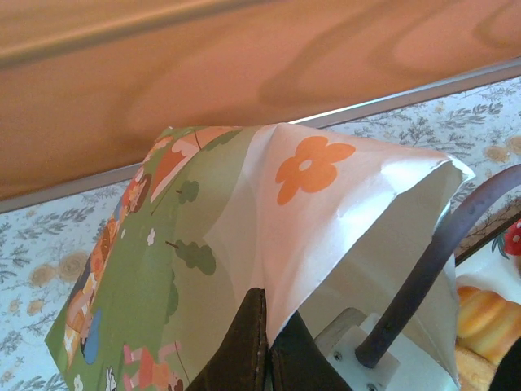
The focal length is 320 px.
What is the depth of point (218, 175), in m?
0.16
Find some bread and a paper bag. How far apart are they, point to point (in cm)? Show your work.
Bread: pixel (489, 319), depth ~ 27.9 cm
Paper bag: pixel (317, 217), depth ~ 9.1 cm
Gap in the image plane ~ 21.4 cm
Depth gap = 27.9 - 9.1 = 18.8 cm
Distance = sqrt(gap in the image plane**2 + depth gap**2) = sqrt(21.4**2 + 18.8**2) = 28.5 cm
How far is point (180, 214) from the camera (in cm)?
17.2
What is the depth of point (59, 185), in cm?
47.4
